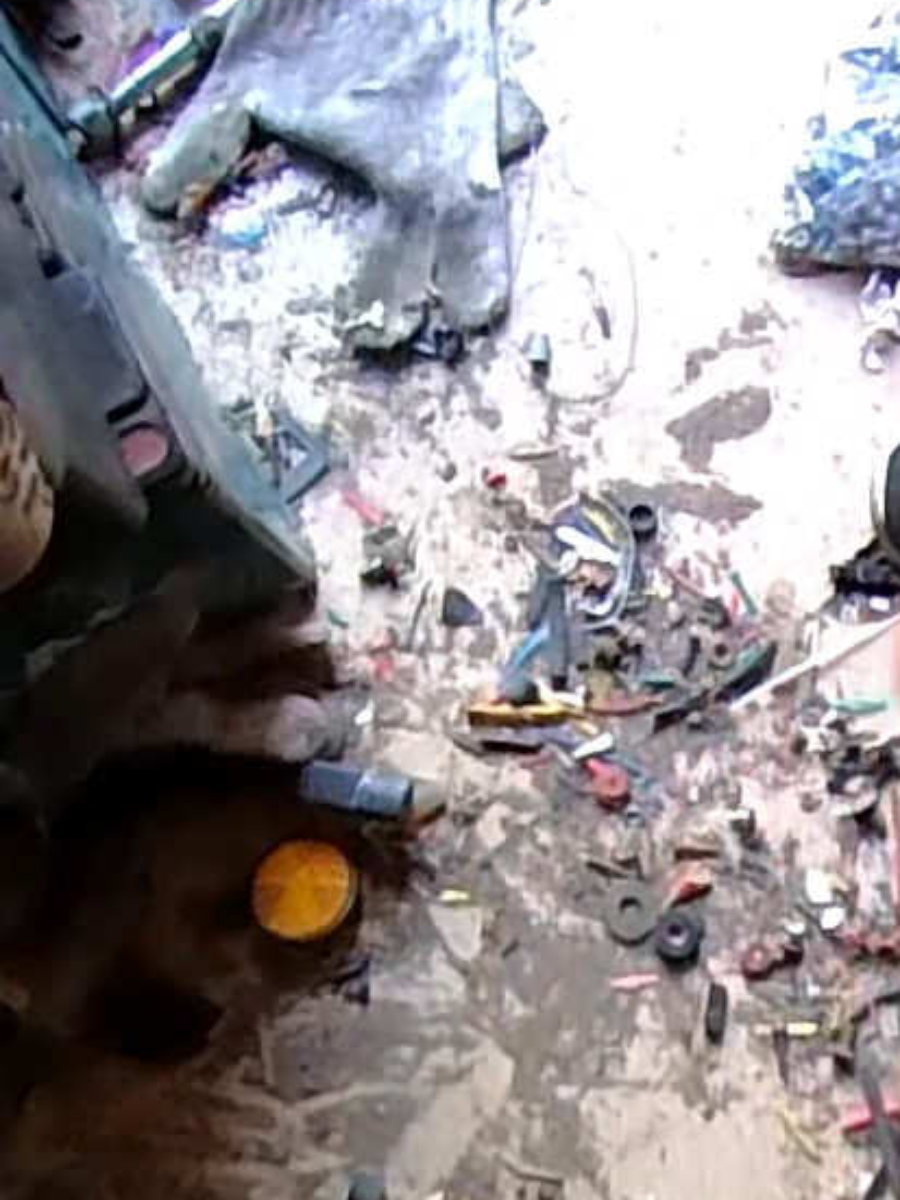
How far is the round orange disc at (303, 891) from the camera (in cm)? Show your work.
Endpoints: (250, 892), (357, 891)
Real size ≈ 3.9 cm
Size in the image = √((357 − 250)² + (892 − 891)²) = 107 px
Focal length ≈ 1250 px
Distance from the camera = focal length × real size ÷ size in the image = 1250 × 3.9 ÷ 107 = 45.6 cm
